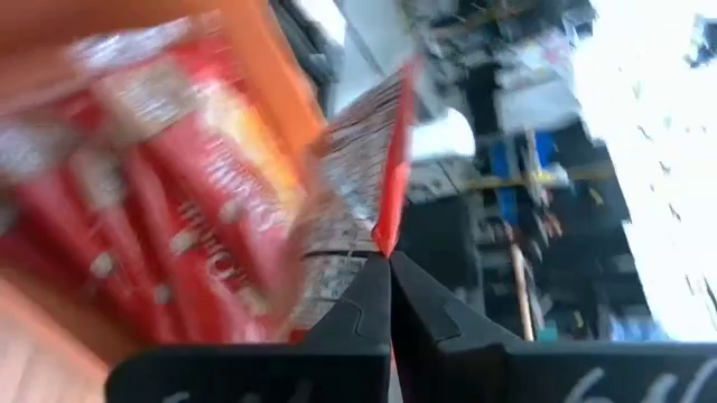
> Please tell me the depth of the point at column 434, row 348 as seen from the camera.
6 centimetres
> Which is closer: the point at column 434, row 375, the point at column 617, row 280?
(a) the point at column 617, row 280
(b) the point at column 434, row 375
(b)
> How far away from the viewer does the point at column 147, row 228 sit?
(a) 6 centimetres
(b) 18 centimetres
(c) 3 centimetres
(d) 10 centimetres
(b)
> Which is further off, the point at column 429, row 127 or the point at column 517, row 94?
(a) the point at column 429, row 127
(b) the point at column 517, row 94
(b)
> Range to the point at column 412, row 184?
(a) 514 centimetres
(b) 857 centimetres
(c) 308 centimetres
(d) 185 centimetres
(c)
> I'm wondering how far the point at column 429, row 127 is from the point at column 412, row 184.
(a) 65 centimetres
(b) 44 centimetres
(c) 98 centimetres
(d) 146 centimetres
(a)
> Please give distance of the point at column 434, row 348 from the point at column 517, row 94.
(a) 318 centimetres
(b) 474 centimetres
(b)
